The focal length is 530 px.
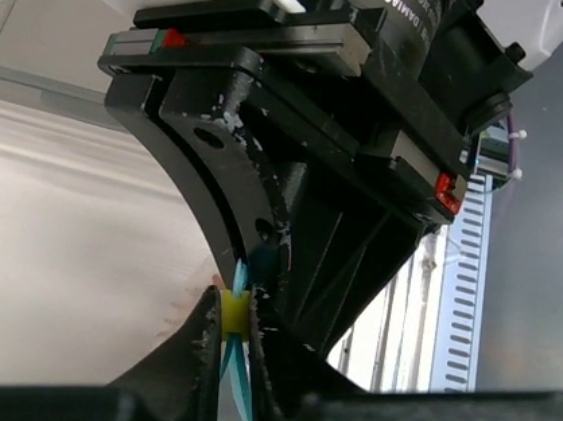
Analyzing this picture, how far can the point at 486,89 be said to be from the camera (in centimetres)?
39.1

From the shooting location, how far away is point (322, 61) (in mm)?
110

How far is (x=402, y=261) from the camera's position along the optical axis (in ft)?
0.566

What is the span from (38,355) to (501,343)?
15.11 inches

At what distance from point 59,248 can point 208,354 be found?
36.3 centimetres

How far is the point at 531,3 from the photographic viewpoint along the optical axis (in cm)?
36.3

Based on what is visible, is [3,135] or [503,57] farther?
[3,135]

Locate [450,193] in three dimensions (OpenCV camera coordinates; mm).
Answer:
(50, -5, 162)

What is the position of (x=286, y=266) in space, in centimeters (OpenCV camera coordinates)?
(0.1, 1.6, 14.6)

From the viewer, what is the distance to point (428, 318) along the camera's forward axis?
45.8 centimetres

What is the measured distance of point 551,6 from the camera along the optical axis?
358 millimetres

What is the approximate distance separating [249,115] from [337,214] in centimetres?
6.0

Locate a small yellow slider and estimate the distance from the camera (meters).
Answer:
(233,311), 0.139 meters

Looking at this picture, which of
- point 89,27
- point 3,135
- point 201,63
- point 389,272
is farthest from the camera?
point 89,27

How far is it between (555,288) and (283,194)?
44.0 centimetres

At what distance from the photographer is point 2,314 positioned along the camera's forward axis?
389 millimetres

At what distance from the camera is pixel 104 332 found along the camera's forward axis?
0.400m

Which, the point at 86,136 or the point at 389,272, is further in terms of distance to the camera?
the point at 86,136
